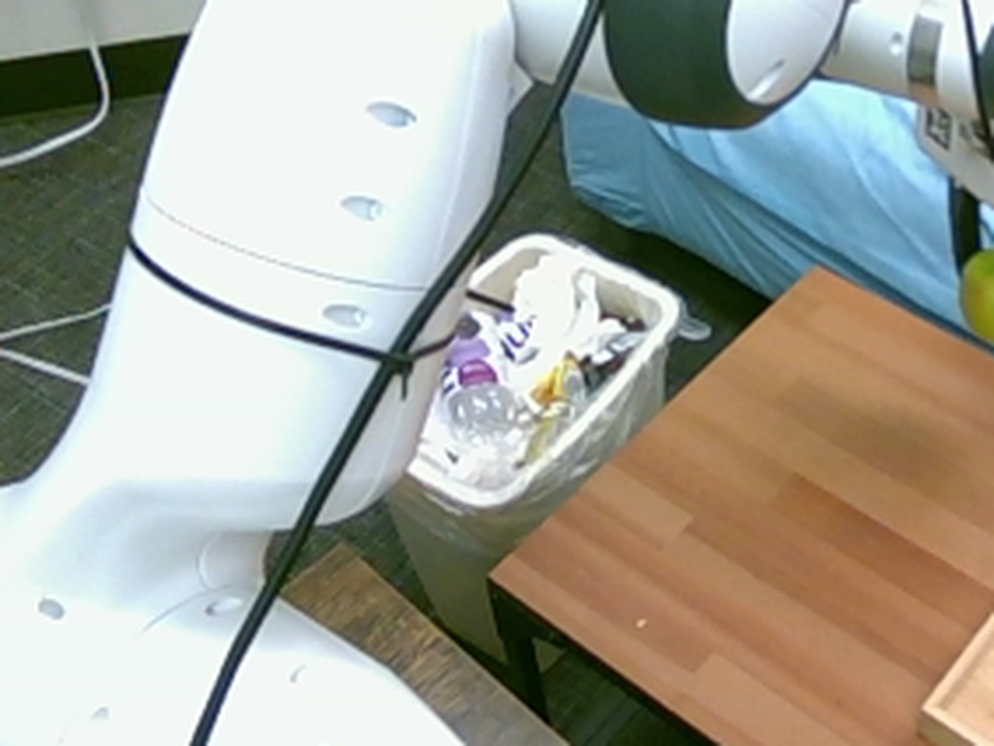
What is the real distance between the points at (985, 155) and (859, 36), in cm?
19.5
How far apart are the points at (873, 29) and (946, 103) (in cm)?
6.3
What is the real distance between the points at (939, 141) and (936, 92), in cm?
21.7
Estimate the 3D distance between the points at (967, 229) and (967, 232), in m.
0.003
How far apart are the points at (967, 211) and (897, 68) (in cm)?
24.6
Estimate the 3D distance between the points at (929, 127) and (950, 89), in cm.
23.3
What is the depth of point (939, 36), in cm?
80.4
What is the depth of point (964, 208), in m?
1.054
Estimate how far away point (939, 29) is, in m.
0.803
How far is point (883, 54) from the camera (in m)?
0.830
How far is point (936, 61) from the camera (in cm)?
81.0
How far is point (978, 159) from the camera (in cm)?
99.7
